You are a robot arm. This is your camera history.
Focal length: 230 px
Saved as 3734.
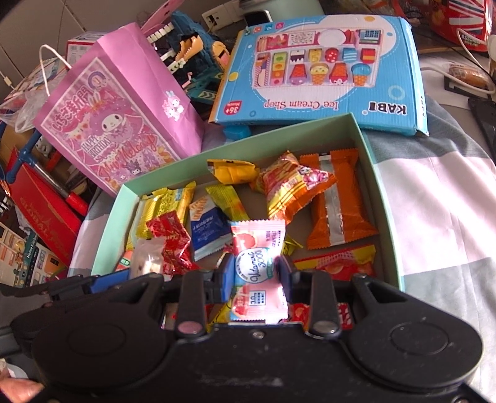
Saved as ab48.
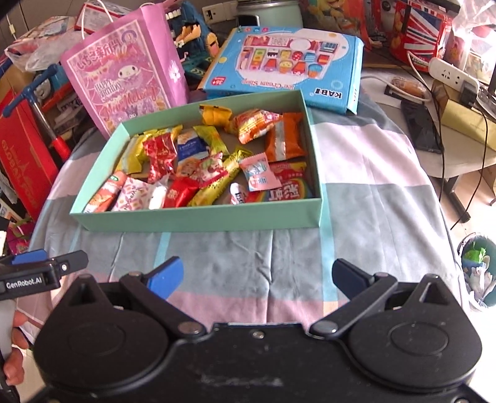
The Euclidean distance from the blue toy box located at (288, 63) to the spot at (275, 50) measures 5.8 centimetres.
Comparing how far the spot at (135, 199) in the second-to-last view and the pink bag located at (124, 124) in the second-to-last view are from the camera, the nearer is the pink bag located at (124, 124) in the second-to-last view.
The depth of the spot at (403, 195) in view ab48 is 27.7 centimetres.
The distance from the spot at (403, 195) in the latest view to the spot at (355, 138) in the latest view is 12.7 centimetres.
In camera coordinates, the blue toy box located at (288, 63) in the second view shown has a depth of 42.0 centimetres.
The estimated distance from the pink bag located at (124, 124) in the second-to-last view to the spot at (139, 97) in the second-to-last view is 6.0 centimetres.
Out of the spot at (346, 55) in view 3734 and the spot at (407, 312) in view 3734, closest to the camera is the spot at (407, 312) in view 3734.
